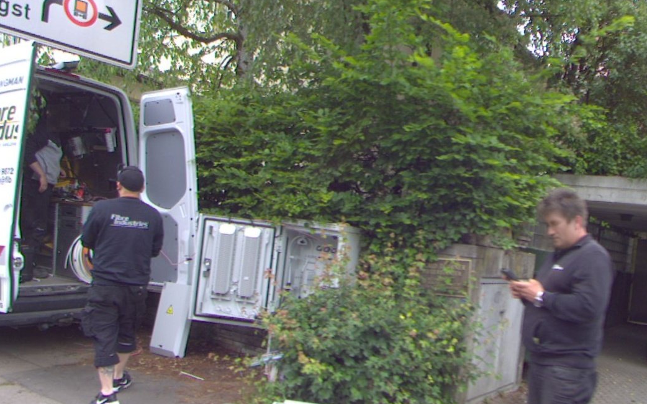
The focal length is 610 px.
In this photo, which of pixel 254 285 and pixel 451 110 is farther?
pixel 254 285

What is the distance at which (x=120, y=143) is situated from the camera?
22.7 ft

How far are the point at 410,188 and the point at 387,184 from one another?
96 centimetres

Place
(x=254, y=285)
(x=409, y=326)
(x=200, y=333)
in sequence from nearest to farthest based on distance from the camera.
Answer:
(x=409, y=326), (x=254, y=285), (x=200, y=333)

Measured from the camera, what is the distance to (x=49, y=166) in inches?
260

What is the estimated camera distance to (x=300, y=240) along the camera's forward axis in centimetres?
584

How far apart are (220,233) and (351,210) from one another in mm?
1218

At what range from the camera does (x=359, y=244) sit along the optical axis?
5.43 m

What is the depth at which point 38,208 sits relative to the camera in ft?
21.3

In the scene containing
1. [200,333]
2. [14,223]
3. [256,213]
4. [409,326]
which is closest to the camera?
[409,326]

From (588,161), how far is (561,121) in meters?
3.41

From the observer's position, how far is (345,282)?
5013 mm

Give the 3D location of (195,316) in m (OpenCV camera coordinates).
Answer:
(-1.17, 1.02, 5.74)

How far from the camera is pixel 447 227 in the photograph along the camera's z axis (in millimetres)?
5101

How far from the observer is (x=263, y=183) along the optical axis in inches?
232

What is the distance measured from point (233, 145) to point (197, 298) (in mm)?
1547

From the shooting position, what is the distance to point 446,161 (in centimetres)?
487

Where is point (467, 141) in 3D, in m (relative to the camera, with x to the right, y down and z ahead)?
(1.12, -0.45, 4.69)

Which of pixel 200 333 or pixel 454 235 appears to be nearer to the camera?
pixel 454 235

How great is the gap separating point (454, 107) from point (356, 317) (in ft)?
5.93

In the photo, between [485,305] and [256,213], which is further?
[256,213]

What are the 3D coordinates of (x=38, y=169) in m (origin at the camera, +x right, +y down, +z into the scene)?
(-2.76, -0.29, 6.41)

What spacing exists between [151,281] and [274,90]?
2906 mm
